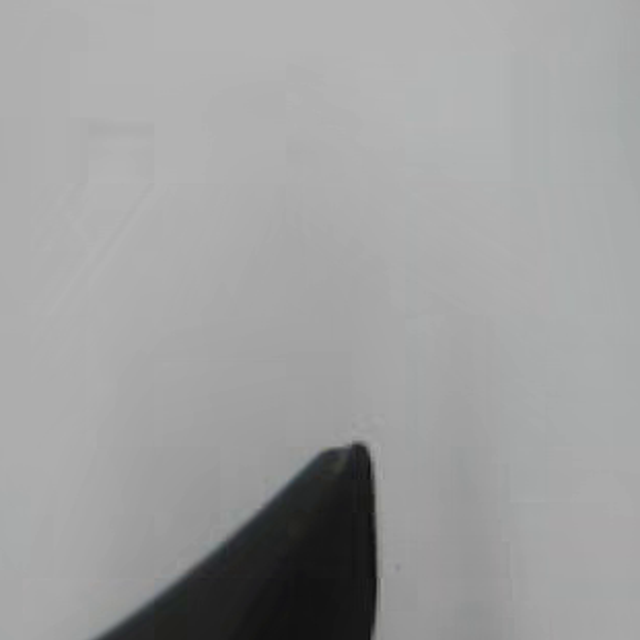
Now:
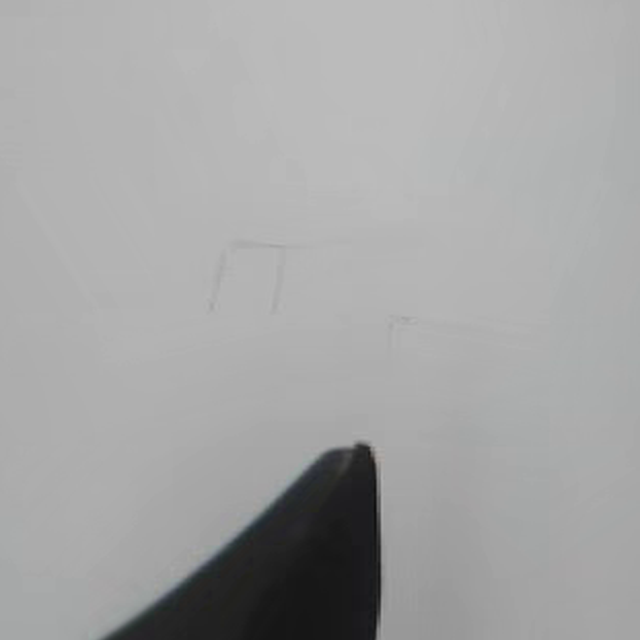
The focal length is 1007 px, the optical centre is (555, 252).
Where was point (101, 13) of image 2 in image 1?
out of view
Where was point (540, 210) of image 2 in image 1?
[426, 26]
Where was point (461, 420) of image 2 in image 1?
[377, 279]
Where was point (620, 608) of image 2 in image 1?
[573, 441]
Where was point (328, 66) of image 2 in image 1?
out of view
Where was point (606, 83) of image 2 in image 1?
out of view
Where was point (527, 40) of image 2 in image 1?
out of view
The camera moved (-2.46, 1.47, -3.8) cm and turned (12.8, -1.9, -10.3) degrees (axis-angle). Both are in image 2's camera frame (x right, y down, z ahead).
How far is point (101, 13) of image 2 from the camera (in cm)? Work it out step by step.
Match in image 1: out of view, so can't triangulate
Depth ≈ 55.0 cm
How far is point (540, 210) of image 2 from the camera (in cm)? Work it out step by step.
Match in image 1: (426, 26)
Lens distortion: small
Without the rotation = (426, 26) rotated by (-12.8, 1.9, 10.3) degrees = (484, 238)
Disparity in x = 484 − 540 = -56 px
Pixels from centre = 484 − 555 = -71 px
Depth = (focal length × move right − pixels from centre × move ahead) / disparity = (1007 × (-2.46) − (-71) × (-3.8)) / (-56) = (-2477.22 − 269.8) / (-56) = -2747.02 / (-56) = 49.1 cm
